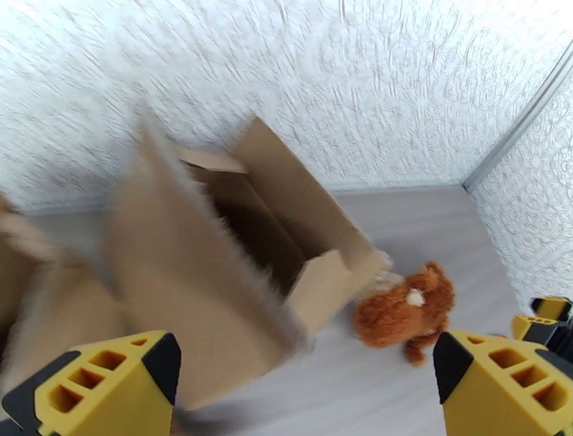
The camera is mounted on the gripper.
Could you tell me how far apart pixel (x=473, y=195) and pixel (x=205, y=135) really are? 73.4 cm.
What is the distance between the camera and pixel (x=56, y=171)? 33.7 cm.
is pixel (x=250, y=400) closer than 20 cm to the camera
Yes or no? No.
